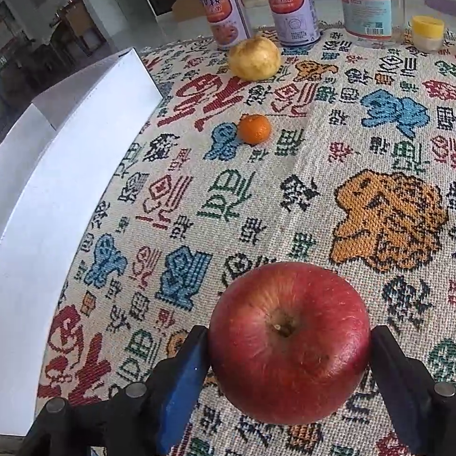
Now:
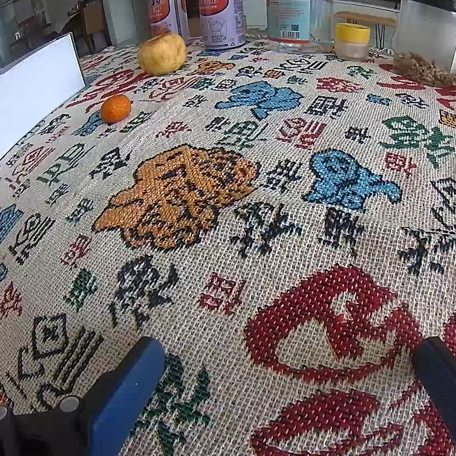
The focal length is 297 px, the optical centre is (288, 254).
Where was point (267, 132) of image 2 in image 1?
[424, 153]
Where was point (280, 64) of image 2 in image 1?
[379, 64]
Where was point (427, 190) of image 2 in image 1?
out of view
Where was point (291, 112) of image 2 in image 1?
[429, 128]
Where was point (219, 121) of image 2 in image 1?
[379, 142]
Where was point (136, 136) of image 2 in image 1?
[308, 162]
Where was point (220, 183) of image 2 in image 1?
[419, 208]
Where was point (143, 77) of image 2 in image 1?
[238, 83]
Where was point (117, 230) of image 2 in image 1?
[359, 260]
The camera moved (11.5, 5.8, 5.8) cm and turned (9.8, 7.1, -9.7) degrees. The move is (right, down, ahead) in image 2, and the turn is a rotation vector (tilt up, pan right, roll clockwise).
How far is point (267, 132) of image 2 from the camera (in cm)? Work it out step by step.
In image 1: (424, 153)
Lens distortion: too large to triangulate
Depth ≈ 19.7 cm
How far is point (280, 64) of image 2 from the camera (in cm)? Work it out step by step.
In image 1: (379, 64)
Lens distortion: too large to triangulate
Depth ≈ 28.8 cm
